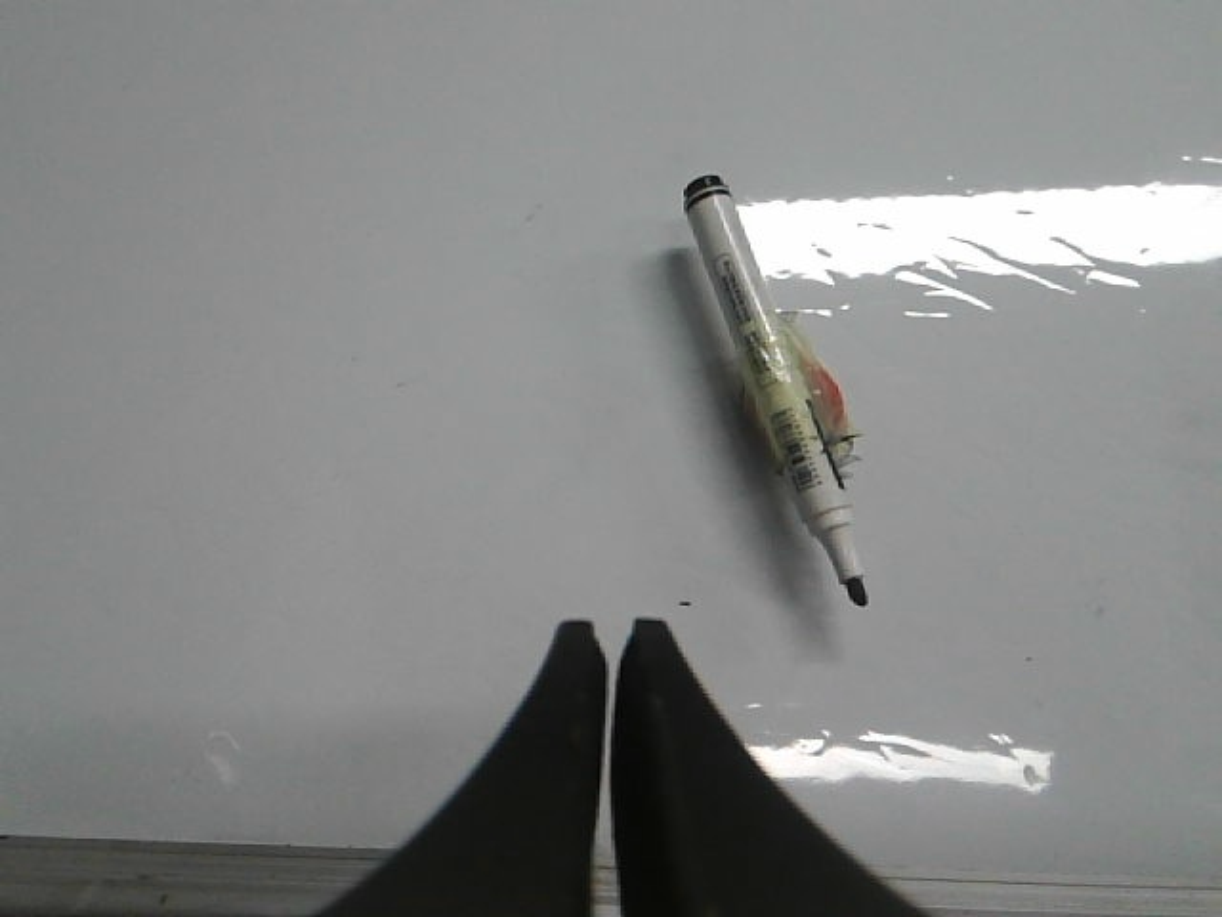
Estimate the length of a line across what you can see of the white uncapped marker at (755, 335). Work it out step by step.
Physical size ≈ 13.3 cm
Opposite edges: (693, 182), (865, 603)
Apparent size = √((865 − 693)² + (603 − 182)²) = 455 px
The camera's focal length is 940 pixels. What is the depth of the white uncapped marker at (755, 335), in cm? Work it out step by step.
Distance from the camera = focal length × physical size / apparent size = 940 × 13.3 / 455 = 27.5 cm
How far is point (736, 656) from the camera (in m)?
0.27
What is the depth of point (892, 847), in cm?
25.2
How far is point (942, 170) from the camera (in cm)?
31.7
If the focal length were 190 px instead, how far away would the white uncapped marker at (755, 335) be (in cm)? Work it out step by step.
Distance from the camera = focal length × physical size / apparent size = 190 × 13.3 / 455 = 5.6 cm
